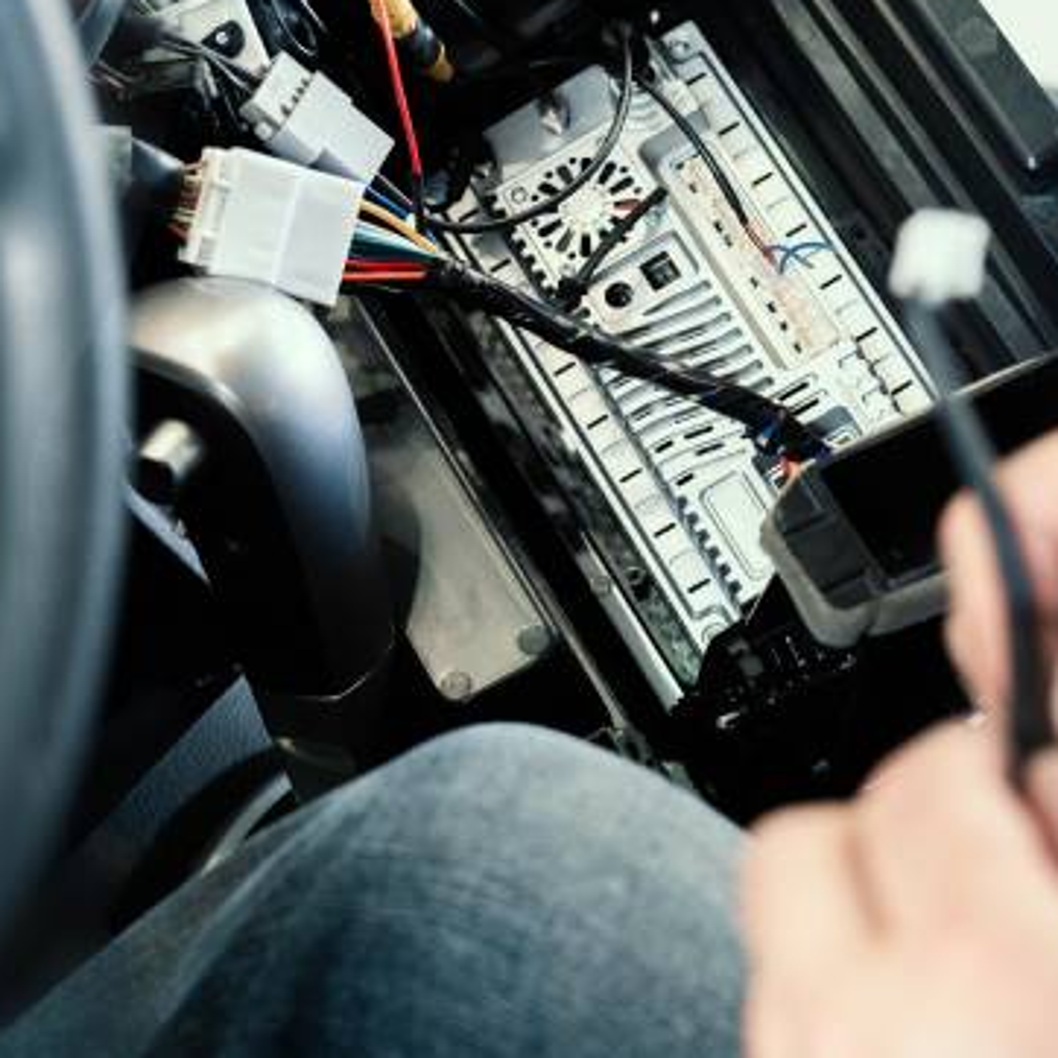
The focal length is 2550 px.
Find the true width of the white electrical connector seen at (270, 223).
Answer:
1.6 in
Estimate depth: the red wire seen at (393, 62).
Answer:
35.3 in
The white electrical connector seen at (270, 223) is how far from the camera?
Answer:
33.1 in
